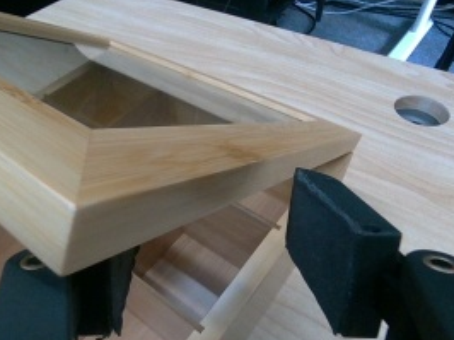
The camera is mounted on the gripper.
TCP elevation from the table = 15.4 cm
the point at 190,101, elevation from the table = 7.4 cm
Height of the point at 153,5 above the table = 0.0 cm
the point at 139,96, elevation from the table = 7.4 cm
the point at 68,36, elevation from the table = 9.6 cm
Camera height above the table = 24.2 cm
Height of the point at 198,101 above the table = 7.5 cm
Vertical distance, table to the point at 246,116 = 7.5 cm
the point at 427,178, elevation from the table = 0.0 cm
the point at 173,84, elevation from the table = 7.5 cm
